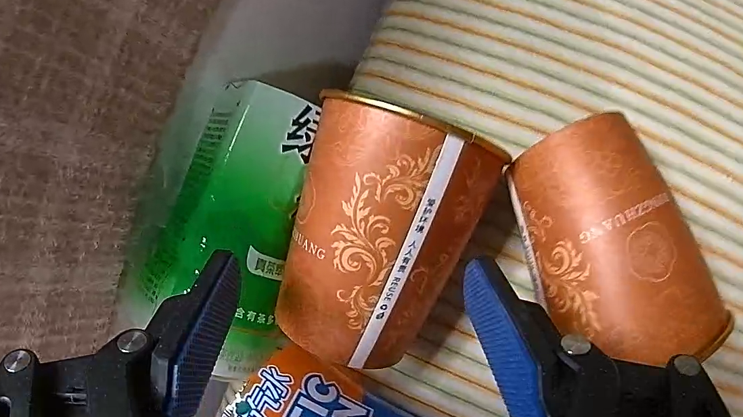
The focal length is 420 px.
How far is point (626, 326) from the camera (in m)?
0.083
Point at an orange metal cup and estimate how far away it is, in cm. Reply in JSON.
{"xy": [399, 186], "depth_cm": 10.8}
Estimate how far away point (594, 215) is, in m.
0.100
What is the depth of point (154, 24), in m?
0.122
